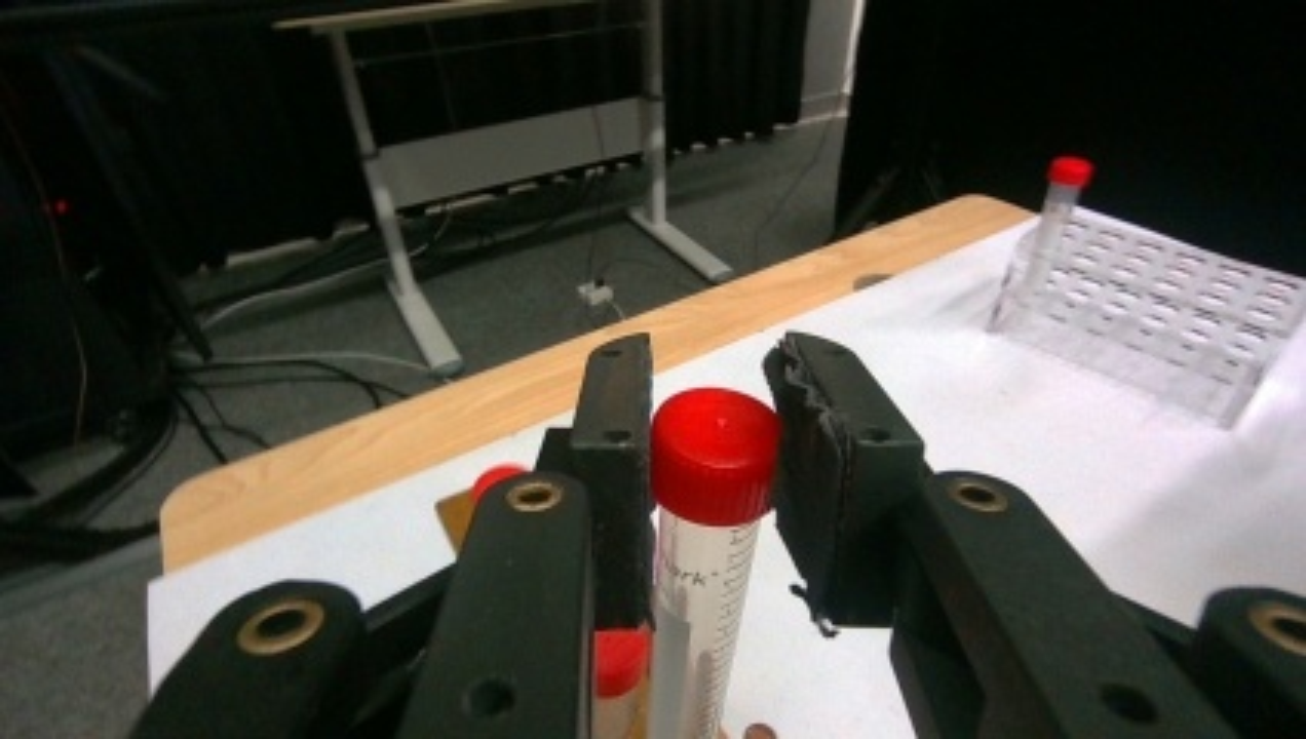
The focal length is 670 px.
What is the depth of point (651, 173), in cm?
189.4
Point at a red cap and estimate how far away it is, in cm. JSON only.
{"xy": [713, 426], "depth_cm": 9.6}
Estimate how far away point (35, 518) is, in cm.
110.4
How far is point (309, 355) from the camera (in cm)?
156.6
